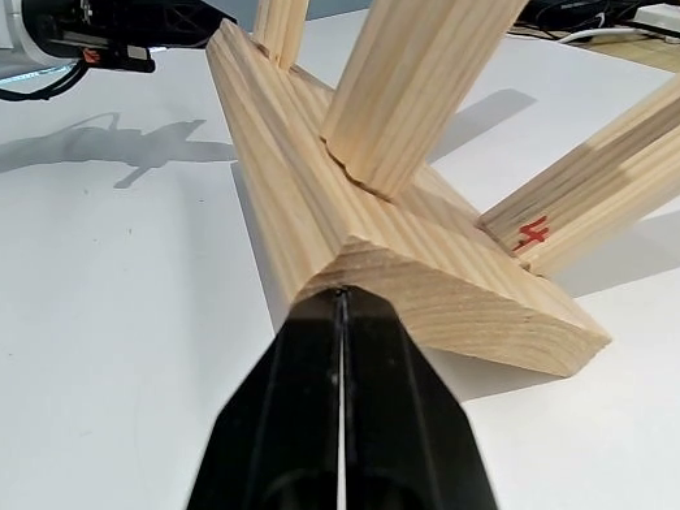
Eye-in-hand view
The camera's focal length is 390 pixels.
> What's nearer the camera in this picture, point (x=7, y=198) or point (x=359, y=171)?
point (x=359, y=171)
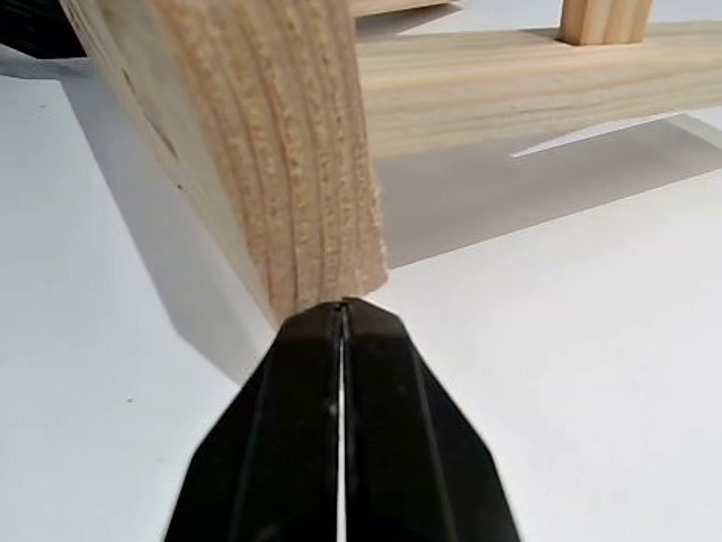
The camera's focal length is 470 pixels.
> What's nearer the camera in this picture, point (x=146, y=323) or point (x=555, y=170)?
point (x=146, y=323)
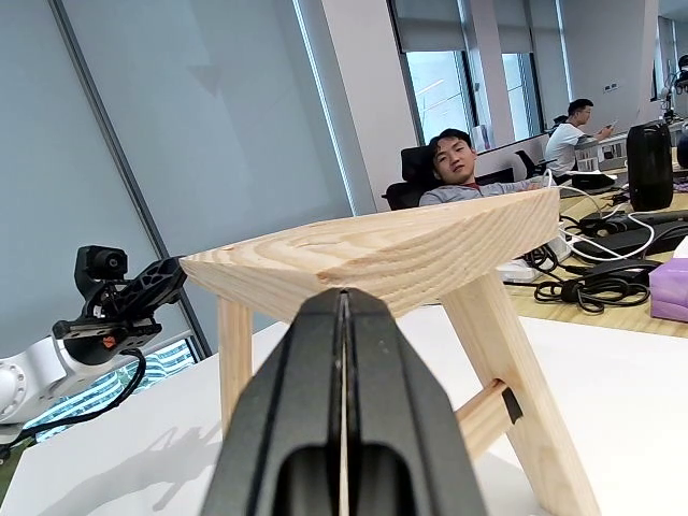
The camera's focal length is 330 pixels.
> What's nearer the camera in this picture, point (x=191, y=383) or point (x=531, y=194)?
point (x=531, y=194)
